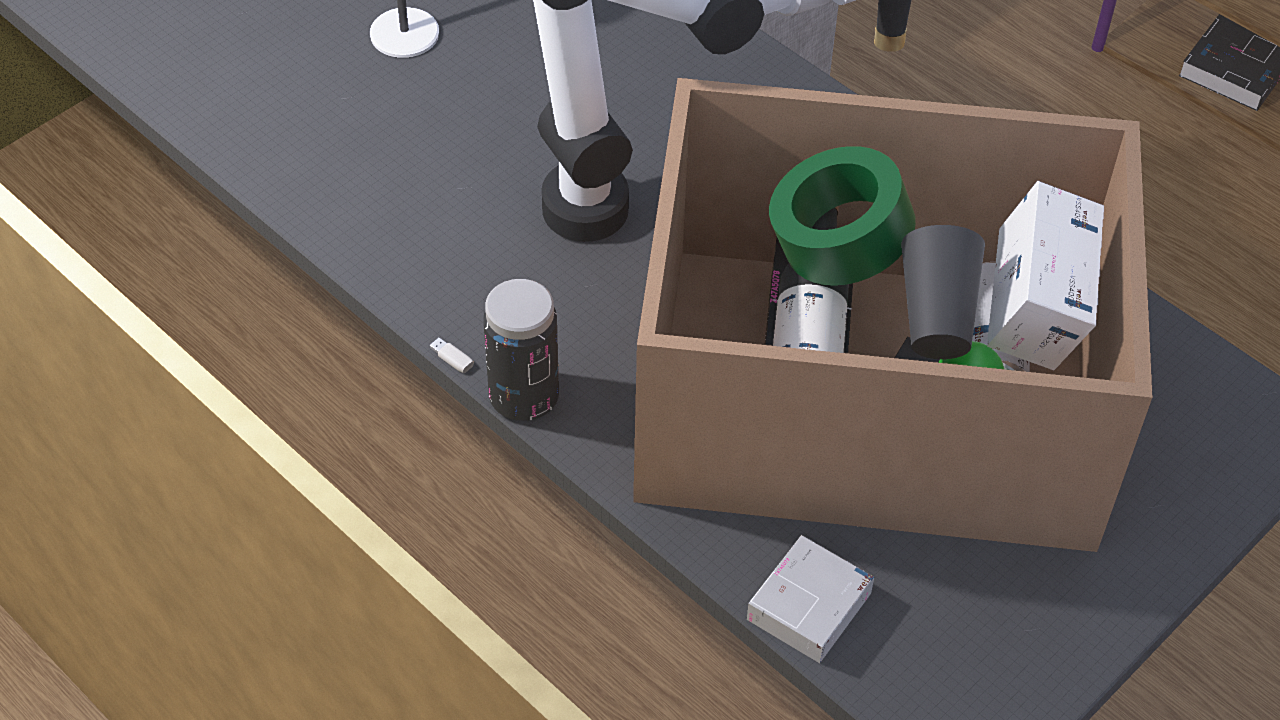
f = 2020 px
distance camera the box at (810, 598)
(Unit: cm) Answer: 167 cm
Length of the straight line joining the jar at (521, 349) and the box at (810, 598)? (Unit: cm) Answer: 32 cm
Estimate depth: the cup at (942, 288). (Unit: cm) Answer: 164 cm
Taking 100 cm as the threshold, is the jar at (521, 349) beyond it from the camera? Yes or no? Answer: Yes
